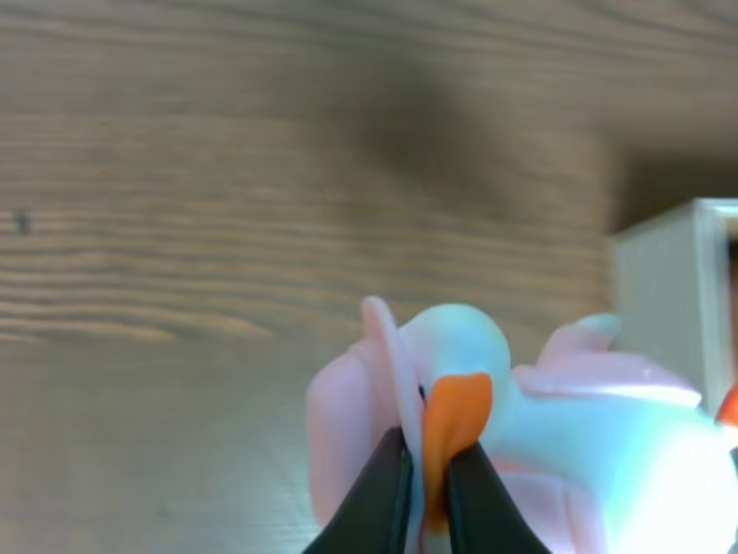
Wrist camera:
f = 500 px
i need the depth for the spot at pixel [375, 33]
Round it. 34 centimeters
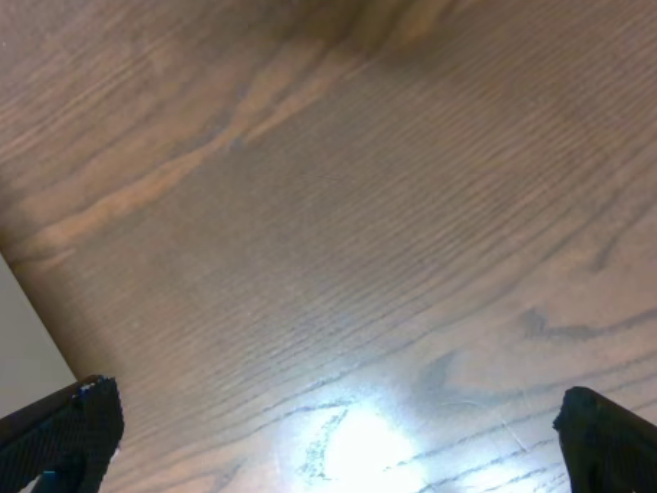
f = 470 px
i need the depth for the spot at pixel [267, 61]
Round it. 30 centimeters
